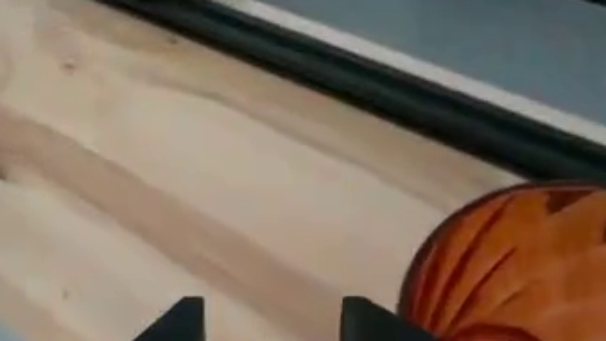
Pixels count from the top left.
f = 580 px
Operator: Now determine: the orange cup @ 587,306 or the spot at pixel 257,131, which is farther from the camera? Tell me briefly.
Robot: the spot at pixel 257,131
Operator: Which is the more faraway one, the spot at pixel 207,153 or the spot at pixel 449,43? Answer in a sentence.
Robot: The spot at pixel 449,43 sits farther back.
Operator: Estimate the camera's range to the spot at pixel 526,49. (Unit: millimeters) Tell me briefly.
Robot: 1359mm from the camera.
Operator: Estimate how far from the lens the spot at pixel 92,313 is. (Unit: millimeters) Tell me briefly.
Robot: Approximately 287mm.
